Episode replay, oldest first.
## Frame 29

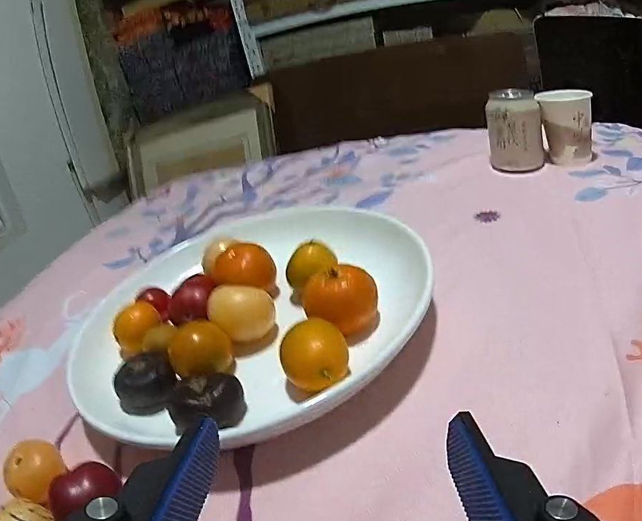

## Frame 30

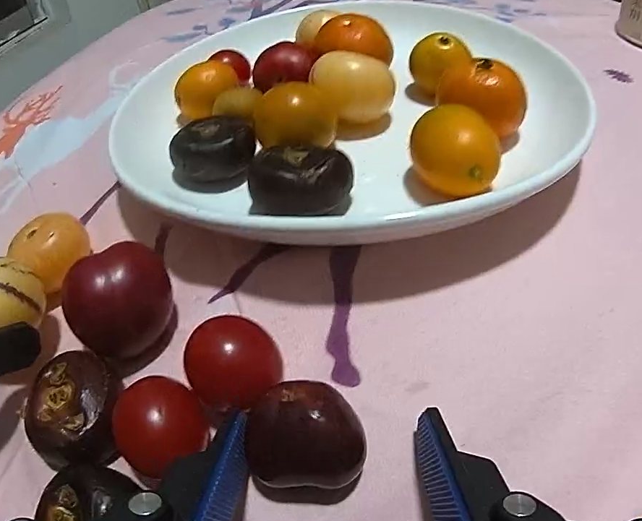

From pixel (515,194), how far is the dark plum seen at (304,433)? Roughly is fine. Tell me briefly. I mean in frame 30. Best guess: 10 centimeters.
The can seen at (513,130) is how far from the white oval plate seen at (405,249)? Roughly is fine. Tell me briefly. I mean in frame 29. 26 centimeters
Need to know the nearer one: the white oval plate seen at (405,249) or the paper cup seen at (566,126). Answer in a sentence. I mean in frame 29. Pretty sure it's the white oval plate.
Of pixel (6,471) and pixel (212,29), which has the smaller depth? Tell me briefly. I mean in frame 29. Pixel (6,471), I think.
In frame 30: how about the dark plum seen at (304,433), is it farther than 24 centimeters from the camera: No.
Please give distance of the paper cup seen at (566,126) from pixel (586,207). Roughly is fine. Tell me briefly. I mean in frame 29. Estimated: 14 centimeters.
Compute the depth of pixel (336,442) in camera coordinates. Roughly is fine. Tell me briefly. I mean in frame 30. Approximately 10 centimeters.
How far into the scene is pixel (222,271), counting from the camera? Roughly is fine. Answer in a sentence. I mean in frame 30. The depth is 17 centimeters.
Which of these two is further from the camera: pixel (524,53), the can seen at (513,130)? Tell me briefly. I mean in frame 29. Looks like pixel (524,53).
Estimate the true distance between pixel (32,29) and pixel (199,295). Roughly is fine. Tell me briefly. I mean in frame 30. 143 centimeters or so.
